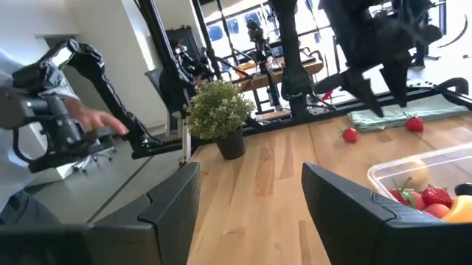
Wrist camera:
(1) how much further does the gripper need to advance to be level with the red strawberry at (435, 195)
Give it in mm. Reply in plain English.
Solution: The remaining forward travel before the fingers are even with the red strawberry at (435, 195) is 172 mm.
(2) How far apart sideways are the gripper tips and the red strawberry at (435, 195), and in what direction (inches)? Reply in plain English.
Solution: Seen from the wrist camera, the red strawberry at (435, 195) is offset from the fingertips by 10.1 in to the right.
